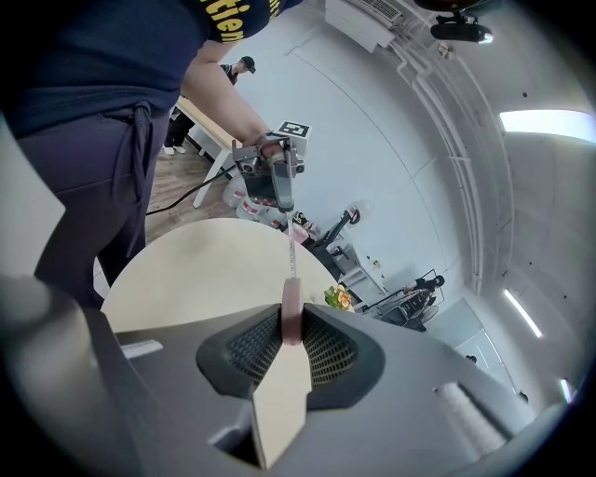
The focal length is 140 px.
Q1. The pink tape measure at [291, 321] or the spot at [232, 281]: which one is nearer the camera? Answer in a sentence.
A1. From the camera's viewpoint, the closer of the pink tape measure at [291, 321] and the spot at [232, 281] is the pink tape measure at [291, 321].

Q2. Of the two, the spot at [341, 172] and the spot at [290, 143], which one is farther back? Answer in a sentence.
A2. Looking at the spot at [341, 172] and the spot at [290, 143], the one further back is the spot at [341, 172].

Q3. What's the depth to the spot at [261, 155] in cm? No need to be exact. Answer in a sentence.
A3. From the lens, the spot at [261, 155] is about 24 cm away.

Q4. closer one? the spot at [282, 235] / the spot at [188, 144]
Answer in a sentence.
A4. Of the spot at [282, 235] and the spot at [188, 144], the lower depth value goes to the spot at [282, 235].

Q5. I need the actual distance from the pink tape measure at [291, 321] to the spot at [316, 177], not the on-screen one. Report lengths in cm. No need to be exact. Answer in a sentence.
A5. The straight-line distance between the pink tape measure at [291, 321] and the spot at [316, 177] is 200 cm.

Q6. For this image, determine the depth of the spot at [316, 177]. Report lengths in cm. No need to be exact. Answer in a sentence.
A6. The spot at [316, 177] appears at a camera distance of 187 cm.

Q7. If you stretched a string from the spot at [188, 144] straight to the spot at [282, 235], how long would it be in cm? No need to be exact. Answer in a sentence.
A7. As the crow flies, the spot at [188, 144] to the spot at [282, 235] is 275 cm.

